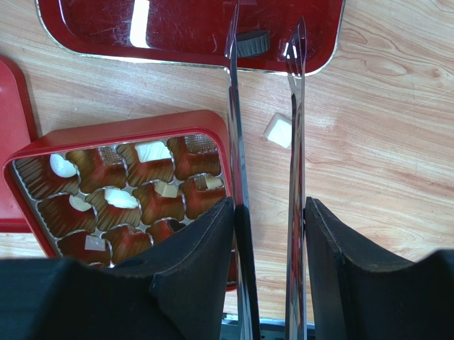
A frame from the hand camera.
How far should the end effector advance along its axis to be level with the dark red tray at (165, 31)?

6.9 inches.

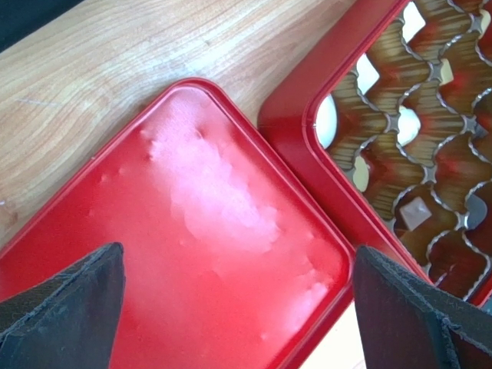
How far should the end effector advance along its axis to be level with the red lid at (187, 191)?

4.2 inches.

